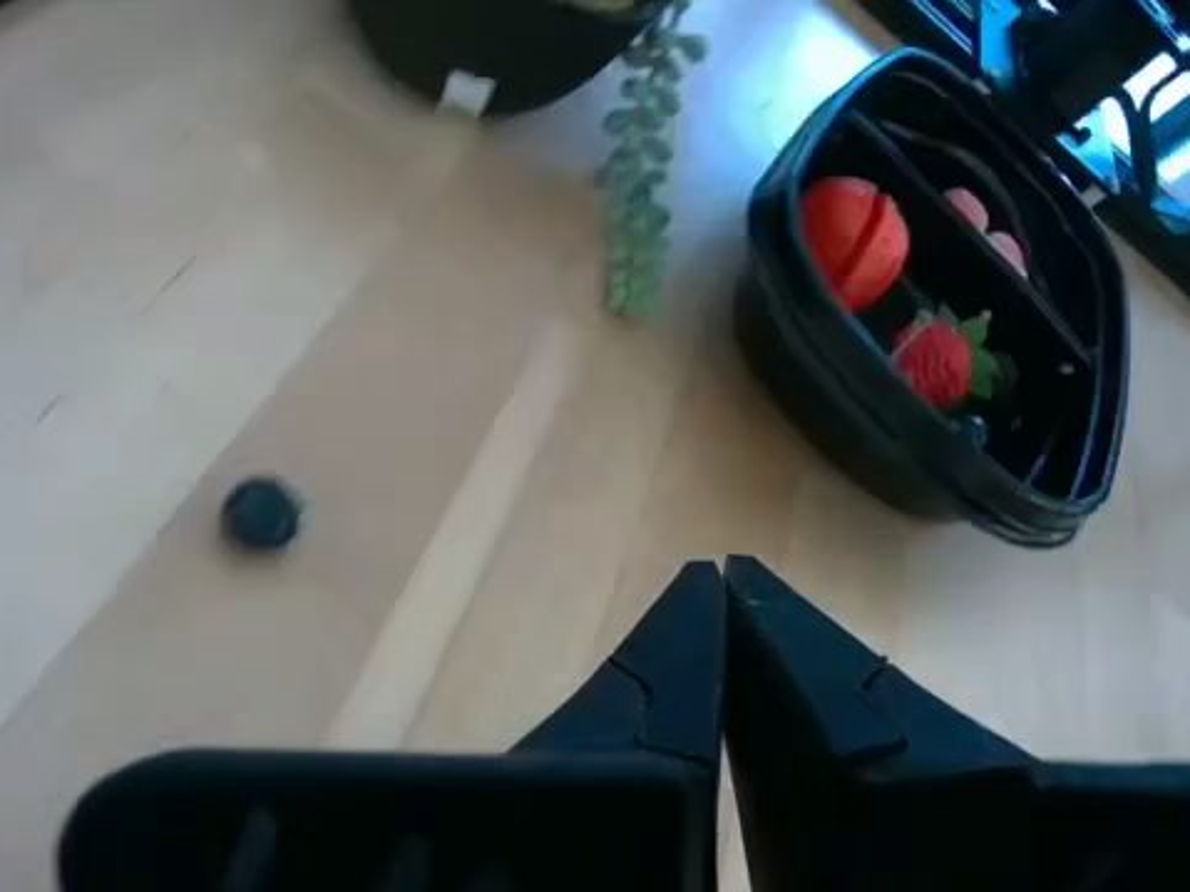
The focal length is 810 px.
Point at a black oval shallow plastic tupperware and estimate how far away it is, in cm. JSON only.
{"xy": [895, 458], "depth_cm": 23.4}
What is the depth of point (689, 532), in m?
0.22
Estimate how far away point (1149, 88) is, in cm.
49.0
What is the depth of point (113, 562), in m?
0.15
